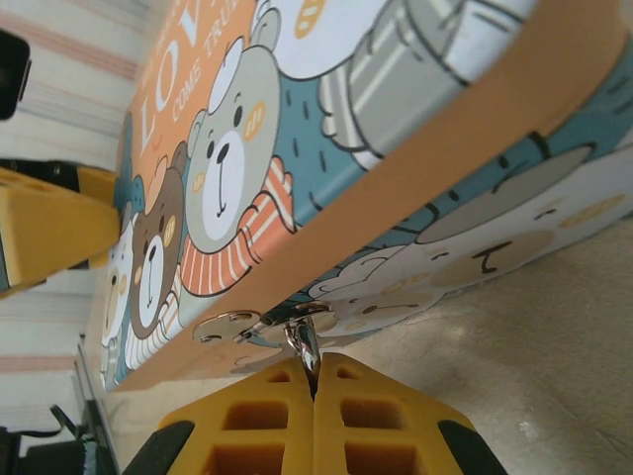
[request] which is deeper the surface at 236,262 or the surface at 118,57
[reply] I think the surface at 118,57.
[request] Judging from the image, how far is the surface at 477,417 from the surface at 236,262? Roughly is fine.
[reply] I get 8 cm.
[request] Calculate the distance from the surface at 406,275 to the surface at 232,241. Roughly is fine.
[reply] approx 4 cm
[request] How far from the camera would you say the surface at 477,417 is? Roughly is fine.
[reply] It's about 10 cm away.
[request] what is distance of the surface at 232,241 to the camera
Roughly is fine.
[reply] 7 cm from the camera.
